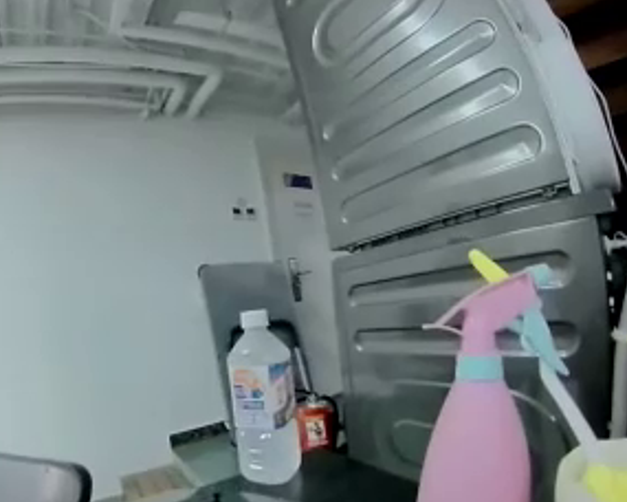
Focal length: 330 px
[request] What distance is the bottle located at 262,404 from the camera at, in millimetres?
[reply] Roughly 331 mm from the viewpoint.
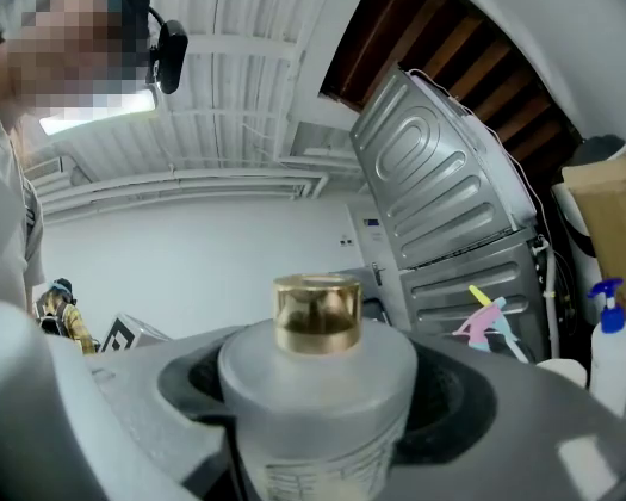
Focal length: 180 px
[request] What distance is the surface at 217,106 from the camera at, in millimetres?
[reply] Roughly 1300 mm from the viewpoint.
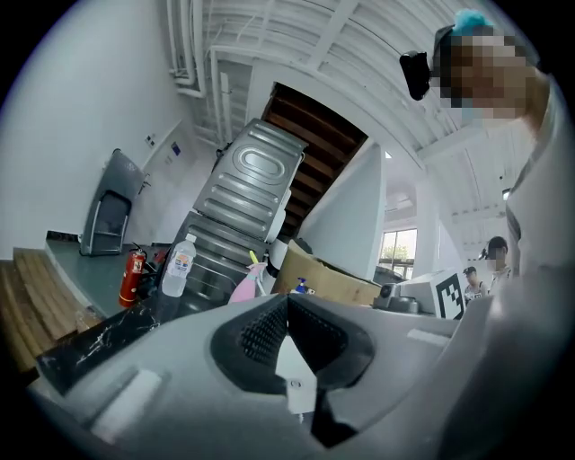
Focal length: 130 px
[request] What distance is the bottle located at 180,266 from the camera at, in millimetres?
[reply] Roughly 337 mm from the viewpoint.
